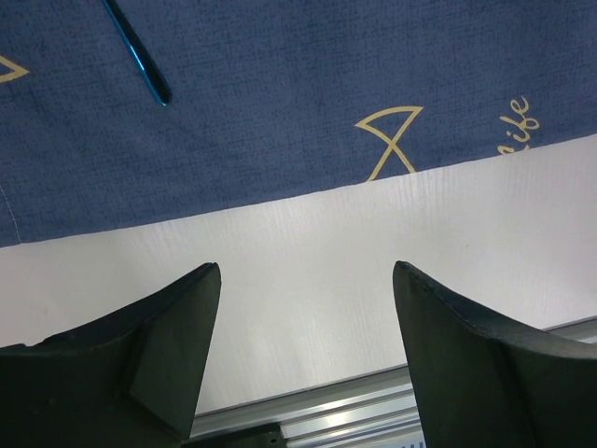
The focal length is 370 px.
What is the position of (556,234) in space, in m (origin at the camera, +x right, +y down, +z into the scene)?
(0.233, 0.009, 0.331)

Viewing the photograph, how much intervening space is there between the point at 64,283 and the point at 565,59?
417 mm

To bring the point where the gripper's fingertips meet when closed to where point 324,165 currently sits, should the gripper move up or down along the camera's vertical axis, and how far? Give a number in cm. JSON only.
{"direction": "up", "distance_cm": 6.3}

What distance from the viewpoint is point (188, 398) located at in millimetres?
111

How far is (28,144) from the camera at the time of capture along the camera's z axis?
0.23 meters

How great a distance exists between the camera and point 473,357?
0.08 meters

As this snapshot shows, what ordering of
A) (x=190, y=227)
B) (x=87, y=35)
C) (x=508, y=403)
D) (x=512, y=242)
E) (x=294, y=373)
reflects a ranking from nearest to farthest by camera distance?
(x=508, y=403), (x=87, y=35), (x=190, y=227), (x=512, y=242), (x=294, y=373)

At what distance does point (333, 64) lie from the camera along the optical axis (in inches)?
9.56

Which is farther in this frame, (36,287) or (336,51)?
(36,287)

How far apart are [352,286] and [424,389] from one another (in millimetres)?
218

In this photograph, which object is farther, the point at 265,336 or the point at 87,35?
the point at 265,336

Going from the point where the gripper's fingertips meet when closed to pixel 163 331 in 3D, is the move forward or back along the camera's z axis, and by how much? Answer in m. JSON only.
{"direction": "back", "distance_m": 0.058}

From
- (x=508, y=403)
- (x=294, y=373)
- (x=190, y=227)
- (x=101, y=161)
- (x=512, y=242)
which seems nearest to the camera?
(x=508, y=403)

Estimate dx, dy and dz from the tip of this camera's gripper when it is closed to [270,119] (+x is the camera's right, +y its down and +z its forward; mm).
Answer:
(-24, -92, 104)

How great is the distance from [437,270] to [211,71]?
249 millimetres

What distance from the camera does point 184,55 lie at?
229 mm

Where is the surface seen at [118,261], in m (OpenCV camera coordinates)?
(-0.147, 0.029, 0.287)

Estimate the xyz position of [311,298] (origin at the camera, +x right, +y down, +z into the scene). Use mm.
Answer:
(7, 66, 327)

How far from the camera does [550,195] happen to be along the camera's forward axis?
1.025 ft

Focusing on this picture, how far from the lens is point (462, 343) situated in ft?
0.27

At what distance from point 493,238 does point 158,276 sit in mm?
292

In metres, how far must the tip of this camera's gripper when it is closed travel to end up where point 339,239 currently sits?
0.16

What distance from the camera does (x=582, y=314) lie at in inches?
15.00

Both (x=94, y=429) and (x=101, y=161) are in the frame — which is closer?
(x=94, y=429)

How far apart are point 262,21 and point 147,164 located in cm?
12.2

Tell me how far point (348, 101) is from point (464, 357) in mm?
209

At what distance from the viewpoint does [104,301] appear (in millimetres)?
301
